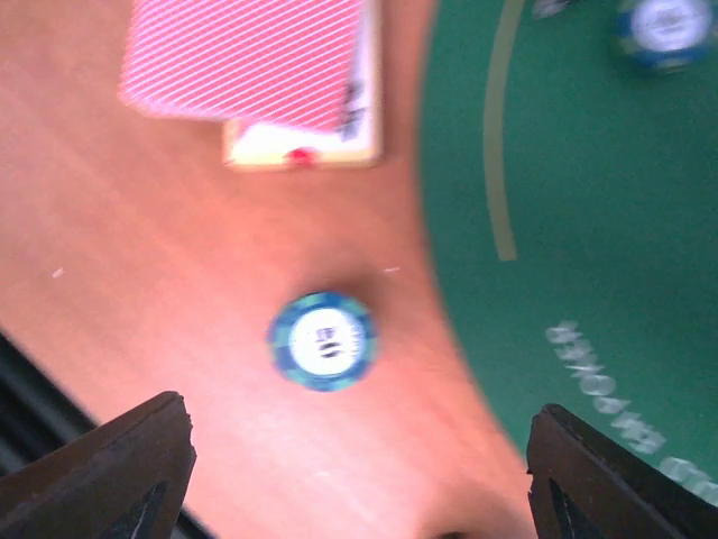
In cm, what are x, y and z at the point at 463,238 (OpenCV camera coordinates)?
(4.9, -1.4, 20.6)

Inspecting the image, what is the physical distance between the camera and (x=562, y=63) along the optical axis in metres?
0.203

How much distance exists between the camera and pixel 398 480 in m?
0.210

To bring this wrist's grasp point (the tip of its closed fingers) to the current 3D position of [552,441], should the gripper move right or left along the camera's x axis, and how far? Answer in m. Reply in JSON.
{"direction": "right", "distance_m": 0.036}

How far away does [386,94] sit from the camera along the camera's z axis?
20.9 centimetres

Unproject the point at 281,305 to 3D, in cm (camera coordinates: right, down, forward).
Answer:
(-3.8, 1.8, 21.2)

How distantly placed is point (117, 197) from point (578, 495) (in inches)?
8.82

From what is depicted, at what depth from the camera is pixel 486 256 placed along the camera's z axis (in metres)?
0.206

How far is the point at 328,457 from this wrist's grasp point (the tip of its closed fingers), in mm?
130

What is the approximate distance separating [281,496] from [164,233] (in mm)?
141

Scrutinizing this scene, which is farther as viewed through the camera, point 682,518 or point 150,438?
point 150,438

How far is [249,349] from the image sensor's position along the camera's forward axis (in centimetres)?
21.3

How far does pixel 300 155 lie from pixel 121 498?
14.9cm

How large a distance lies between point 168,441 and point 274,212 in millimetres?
142

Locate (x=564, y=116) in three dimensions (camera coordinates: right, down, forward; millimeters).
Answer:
(96, -71, 203)

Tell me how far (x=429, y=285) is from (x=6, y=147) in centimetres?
22.1

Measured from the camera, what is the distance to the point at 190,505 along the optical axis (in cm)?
21.5

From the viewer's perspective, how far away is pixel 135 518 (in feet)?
0.255

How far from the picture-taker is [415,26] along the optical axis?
0.208m

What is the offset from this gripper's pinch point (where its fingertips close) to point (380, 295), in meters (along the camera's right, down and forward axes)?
(0.009, -0.021, 0.114)

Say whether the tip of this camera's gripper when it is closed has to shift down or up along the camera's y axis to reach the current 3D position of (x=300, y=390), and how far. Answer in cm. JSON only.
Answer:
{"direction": "down", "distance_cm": 2.5}

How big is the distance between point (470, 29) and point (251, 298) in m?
0.164

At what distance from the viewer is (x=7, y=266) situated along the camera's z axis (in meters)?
0.218

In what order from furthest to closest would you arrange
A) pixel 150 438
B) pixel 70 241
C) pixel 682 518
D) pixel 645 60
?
pixel 70 241 > pixel 645 60 > pixel 150 438 > pixel 682 518

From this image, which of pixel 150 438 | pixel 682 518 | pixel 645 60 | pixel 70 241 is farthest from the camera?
pixel 70 241

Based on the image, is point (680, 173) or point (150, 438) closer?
point (150, 438)
